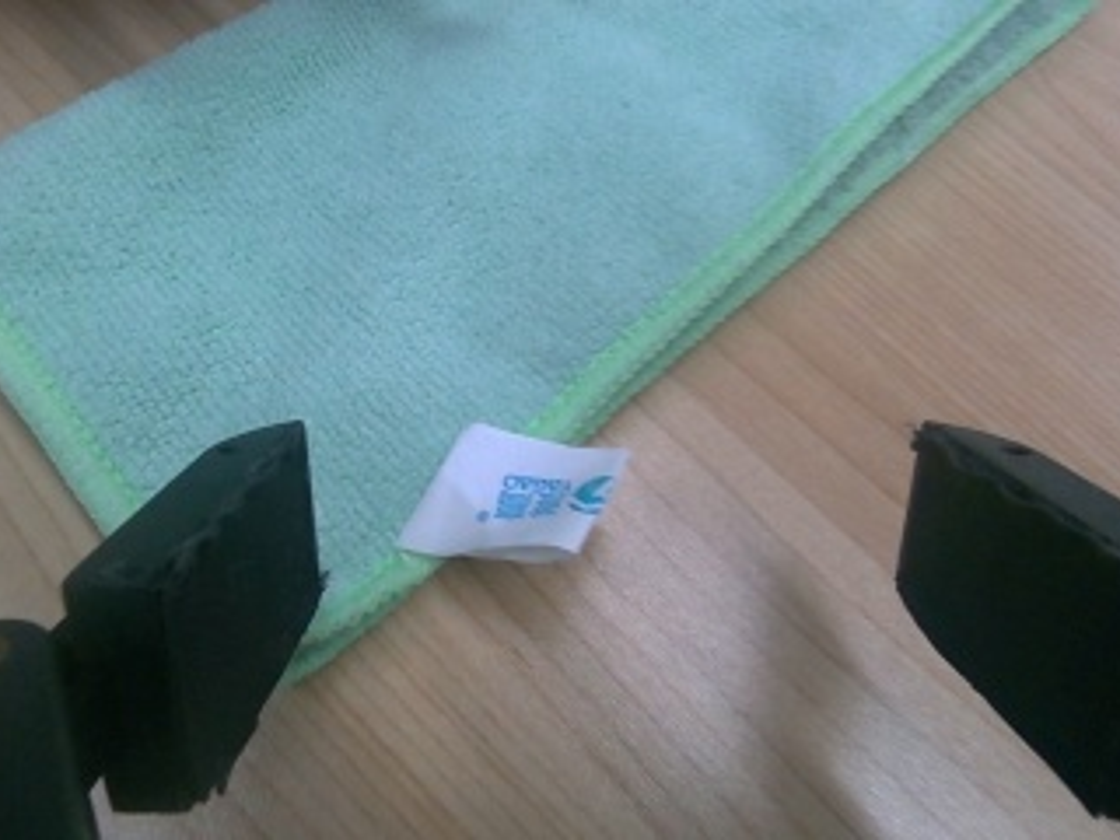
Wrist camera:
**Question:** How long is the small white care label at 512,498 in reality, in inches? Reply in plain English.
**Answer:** Probably 1.0 inches.

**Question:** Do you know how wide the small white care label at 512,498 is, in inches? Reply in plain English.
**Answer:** Best guess: 0.7 inches.

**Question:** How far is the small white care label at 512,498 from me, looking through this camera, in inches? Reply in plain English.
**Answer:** It's 4.5 inches away.

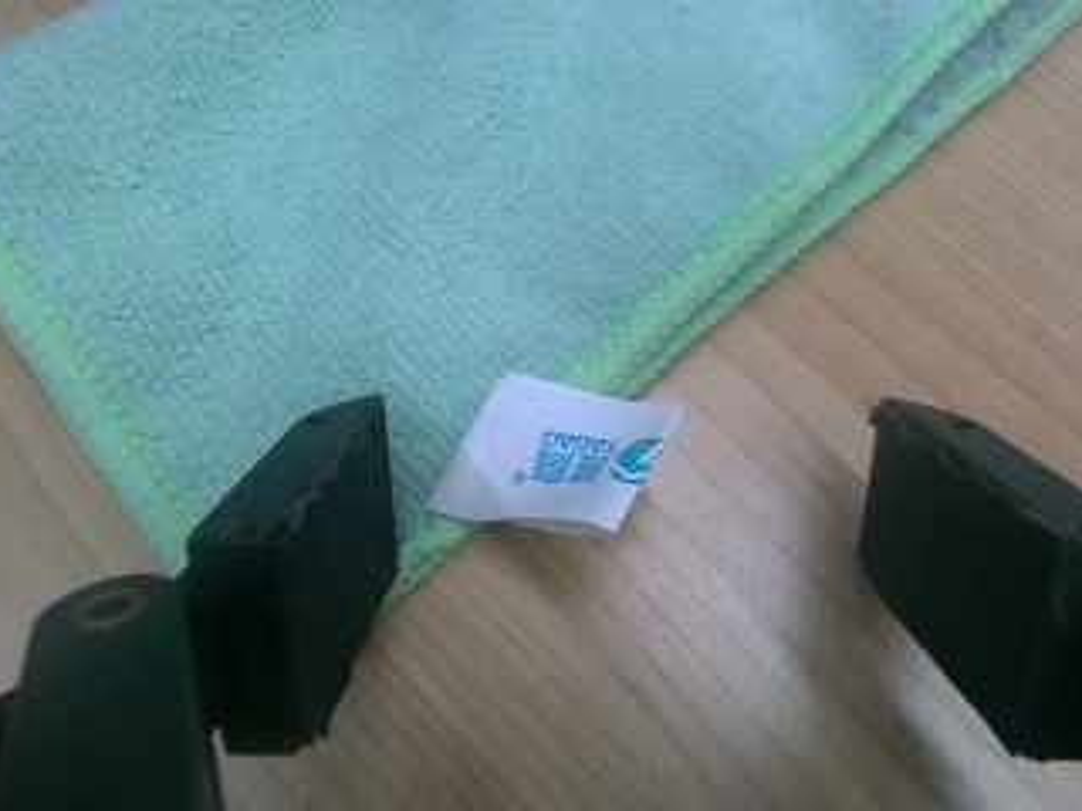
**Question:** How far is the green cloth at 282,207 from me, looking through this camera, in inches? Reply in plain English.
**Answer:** It's 4.9 inches away.

